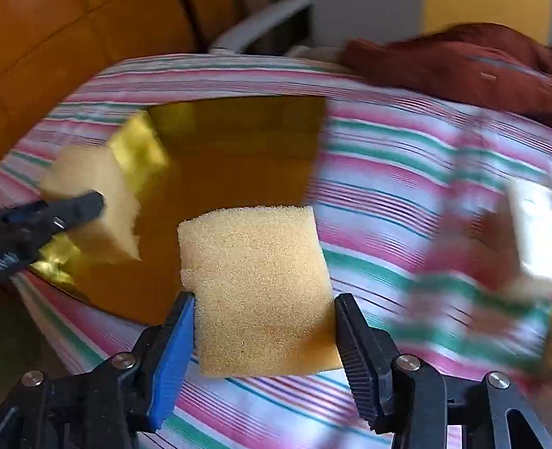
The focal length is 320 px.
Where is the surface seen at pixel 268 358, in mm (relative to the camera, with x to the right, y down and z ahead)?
(-3, 48, 107)

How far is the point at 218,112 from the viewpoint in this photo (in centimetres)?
38.0

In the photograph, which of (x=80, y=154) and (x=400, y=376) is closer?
(x=400, y=376)

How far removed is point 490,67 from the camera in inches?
12.06

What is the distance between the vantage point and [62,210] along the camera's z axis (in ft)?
0.522

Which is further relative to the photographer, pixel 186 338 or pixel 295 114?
pixel 295 114

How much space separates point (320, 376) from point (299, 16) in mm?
1084

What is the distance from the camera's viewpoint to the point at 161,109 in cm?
40.0

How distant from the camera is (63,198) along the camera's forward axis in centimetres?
18.0

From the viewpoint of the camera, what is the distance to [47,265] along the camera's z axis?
287mm

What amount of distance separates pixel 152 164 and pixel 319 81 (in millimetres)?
268

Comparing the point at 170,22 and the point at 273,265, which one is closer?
the point at 273,265

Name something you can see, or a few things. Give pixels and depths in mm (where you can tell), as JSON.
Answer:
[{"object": "maroon garment", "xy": [501, 69], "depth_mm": 304}, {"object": "gold tray", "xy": [240, 162], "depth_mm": 363}, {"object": "white box", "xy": [542, 235]}]

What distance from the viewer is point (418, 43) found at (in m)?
0.458

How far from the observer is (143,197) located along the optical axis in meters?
0.368

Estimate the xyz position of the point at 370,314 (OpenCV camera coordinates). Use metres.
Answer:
(0.074, 0.070, 0.235)

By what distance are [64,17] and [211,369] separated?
1020mm

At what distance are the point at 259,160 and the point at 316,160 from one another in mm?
66
